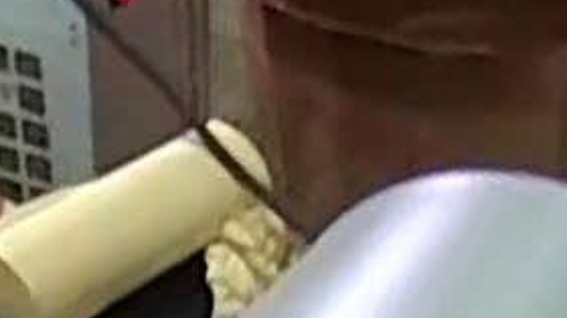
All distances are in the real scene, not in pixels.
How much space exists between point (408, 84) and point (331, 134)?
0.115 meters

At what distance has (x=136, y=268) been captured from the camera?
0.643 m

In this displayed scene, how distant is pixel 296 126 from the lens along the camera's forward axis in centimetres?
133.1

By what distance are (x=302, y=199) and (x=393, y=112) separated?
0.190m

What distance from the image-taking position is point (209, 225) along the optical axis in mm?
661

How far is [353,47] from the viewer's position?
48.62 inches

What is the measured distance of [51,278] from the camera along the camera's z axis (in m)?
0.621

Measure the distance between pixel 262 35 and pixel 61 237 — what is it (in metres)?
0.686

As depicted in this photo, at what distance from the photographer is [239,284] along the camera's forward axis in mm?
670

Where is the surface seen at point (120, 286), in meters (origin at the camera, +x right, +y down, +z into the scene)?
(-0.073, 0.057, 0.640)

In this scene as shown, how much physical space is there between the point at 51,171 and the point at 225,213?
1.220 m

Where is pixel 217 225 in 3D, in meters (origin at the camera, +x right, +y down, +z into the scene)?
(-0.031, 0.031, 0.666)

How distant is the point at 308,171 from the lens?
136.2cm

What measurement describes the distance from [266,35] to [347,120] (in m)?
0.105

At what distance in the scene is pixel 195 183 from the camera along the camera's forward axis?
2.187ft

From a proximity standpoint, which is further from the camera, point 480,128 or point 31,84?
point 31,84

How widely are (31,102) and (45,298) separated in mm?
1211

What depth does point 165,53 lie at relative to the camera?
1.888 meters

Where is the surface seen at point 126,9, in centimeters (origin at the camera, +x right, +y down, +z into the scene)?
(-20.1, -19.2, 182.4)
